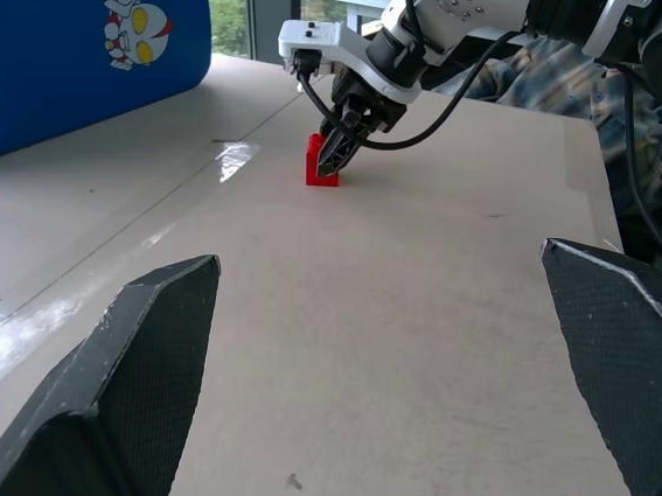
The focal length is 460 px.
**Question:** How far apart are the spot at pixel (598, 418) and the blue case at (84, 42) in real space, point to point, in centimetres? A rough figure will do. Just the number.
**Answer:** 54

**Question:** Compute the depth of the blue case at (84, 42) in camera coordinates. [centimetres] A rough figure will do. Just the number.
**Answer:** 46

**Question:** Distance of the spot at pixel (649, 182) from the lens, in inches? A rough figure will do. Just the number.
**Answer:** 30

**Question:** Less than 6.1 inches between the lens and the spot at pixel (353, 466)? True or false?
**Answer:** false

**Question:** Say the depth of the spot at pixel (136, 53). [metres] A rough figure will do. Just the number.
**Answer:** 0.51

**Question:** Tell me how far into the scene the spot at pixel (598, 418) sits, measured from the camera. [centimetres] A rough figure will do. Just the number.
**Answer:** 8

